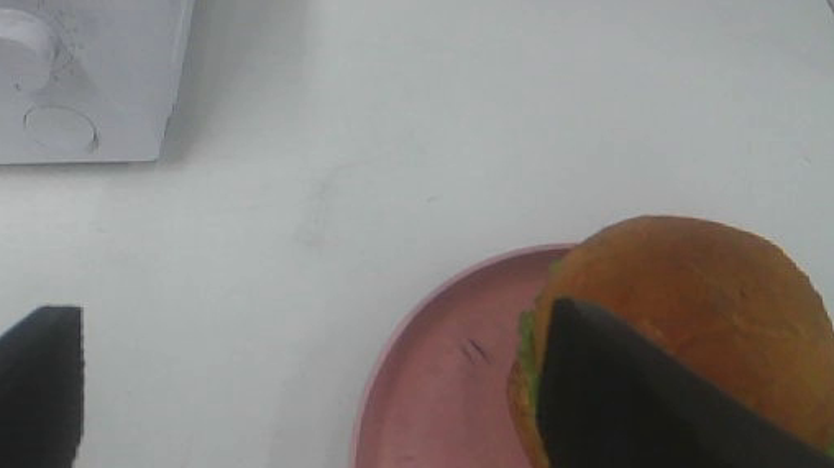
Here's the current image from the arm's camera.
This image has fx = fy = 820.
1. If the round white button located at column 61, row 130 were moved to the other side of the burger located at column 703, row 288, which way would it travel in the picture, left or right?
right
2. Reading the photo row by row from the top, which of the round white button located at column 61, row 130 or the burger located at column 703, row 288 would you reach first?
the round white button
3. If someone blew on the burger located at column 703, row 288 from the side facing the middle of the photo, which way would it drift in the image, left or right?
right
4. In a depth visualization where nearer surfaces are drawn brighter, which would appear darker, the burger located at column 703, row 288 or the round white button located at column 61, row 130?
the round white button
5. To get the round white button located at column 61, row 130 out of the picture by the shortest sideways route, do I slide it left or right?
left
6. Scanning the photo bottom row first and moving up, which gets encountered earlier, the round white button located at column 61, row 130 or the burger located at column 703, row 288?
the burger
